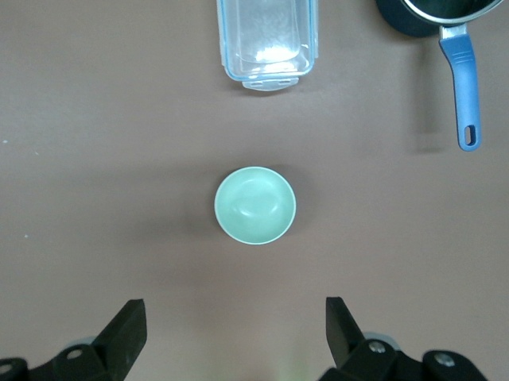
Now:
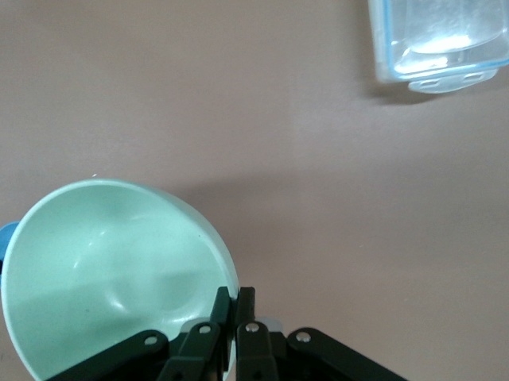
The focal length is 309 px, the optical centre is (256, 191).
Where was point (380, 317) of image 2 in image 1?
[242, 258]
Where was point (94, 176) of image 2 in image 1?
[4, 143]
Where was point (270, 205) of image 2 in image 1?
[156, 172]
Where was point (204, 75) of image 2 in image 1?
[100, 64]
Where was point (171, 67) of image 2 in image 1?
[71, 56]
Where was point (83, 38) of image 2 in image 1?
out of view
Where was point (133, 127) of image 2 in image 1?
[40, 104]
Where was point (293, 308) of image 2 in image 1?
[178, 253]
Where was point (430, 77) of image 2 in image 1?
[256, 79]
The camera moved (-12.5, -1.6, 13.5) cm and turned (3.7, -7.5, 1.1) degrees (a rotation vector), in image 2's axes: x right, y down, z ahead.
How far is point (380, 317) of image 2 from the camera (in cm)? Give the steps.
Same point in image 1: (242, 258)
Lens distortion: small
Corrected for the turn = (242, 258) rotated by (-3.7, 7.5, -1.1) degrees = (284, 279)
Disparity in x = 284 - 380 = -96 px
Pixels from centre = 284 - 256 = 28 px
Depth = (focal length * move right - pixels from centre * move ahead) / disparity = (309 * (-12.5) - 28 * 13.5) / (-96) = (-3862.5 - 378) / (-96) = -4240.5 / (-96) = 44.2 cm
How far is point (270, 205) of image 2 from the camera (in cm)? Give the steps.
Same point in image 1: (156, 172)
Lens distortion: small
Corrected for the turn = (156, 172) rotated by (-3.7, 7.5, -1.1) degrees = (199, 194)
Disparity in x = 199 - 270 = -71 px
Pixels from centre = 199 - 256 = -57 px
Depth = (focal length * move right - pixels from centre * move ahead) / disparity = (309 * (-12.5) - (-57) * 13.5) / (-71) = (-3862.5 - (-769.5)) / (-71) = -3093 / (-71) = 43.6 cm
